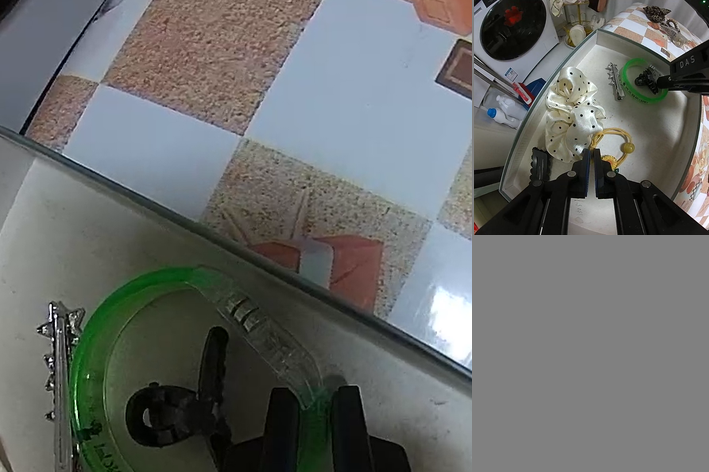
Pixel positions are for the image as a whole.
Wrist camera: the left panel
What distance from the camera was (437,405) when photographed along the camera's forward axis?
0.115 m

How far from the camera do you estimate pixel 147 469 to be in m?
0.135

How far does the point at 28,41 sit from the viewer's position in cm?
79.8

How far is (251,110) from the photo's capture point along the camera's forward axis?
5.92 inches

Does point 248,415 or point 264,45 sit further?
point 264,45

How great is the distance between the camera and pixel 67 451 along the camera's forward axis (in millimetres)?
139

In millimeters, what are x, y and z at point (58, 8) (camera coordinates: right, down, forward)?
(-345, -429, 811)

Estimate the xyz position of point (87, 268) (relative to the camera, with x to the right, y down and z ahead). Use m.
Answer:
(-0.049, 0.010, 0.156)

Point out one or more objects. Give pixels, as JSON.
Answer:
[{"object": "translucent green plastic bangle", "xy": [101, 375]}]

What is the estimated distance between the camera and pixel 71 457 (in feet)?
0.455

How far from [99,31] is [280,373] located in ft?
0.483

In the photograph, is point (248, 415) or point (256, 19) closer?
point (248, 415)

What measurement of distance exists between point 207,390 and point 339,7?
12.6 cm

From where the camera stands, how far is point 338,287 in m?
0.132

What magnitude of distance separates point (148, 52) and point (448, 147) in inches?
4.28

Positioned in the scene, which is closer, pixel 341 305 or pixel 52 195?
pixel 341 305

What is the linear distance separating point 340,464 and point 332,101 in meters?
0.104

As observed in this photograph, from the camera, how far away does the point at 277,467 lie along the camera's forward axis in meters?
0.082
